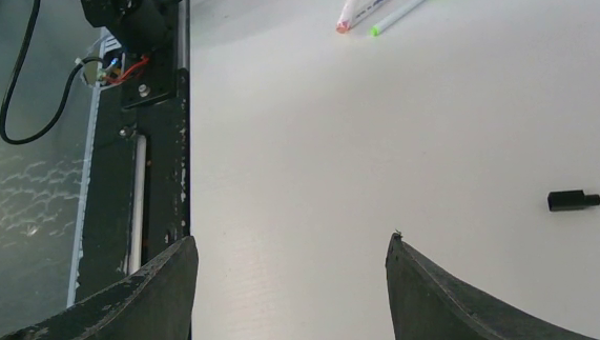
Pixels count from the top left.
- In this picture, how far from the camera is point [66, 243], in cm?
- It's roughly 46.9 cm from the lens.
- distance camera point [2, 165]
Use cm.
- Around 56.0 cm.
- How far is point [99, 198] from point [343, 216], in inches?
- About 10.6 in, straight-line.
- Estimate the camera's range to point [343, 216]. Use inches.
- Approximately 15.7 in.
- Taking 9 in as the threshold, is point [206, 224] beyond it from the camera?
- Yep.
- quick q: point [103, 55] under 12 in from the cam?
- Nope.
